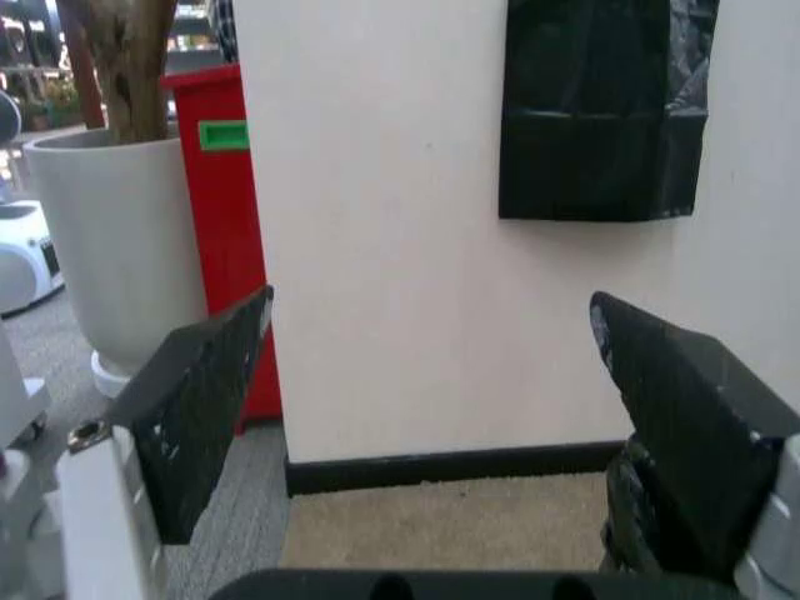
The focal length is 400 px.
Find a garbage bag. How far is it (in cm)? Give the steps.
Pixel: (606, 106)
Endpoints: (503, 105), (706, 112)
Size in pixels = √((706 - 503)² + (112 - 105)²) = 203 px
Actual size ≈ 30.2 cm
Distance from the camera = focal length · actual size / size in pixels = 400 · 30.2 / 203 = 59.5 cm
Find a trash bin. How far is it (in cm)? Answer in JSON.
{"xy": [209, 100], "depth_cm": 73.6}
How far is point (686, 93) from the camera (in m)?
0.58
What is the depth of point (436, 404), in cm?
78.3
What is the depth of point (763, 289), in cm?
71.9
